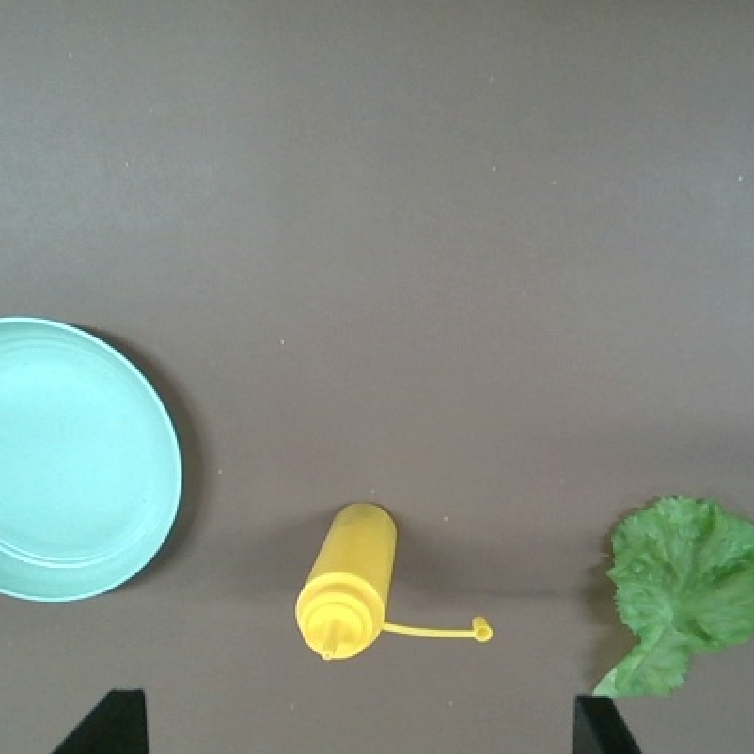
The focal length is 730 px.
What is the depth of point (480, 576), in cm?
52.8
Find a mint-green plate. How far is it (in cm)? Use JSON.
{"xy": [36, 452], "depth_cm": 50.4}
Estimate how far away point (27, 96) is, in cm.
46.0
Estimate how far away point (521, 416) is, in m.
0.502
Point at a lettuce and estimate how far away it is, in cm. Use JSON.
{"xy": [687, 574], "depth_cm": 51.5}
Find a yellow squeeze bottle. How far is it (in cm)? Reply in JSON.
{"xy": [345, 595], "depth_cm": 37.5}
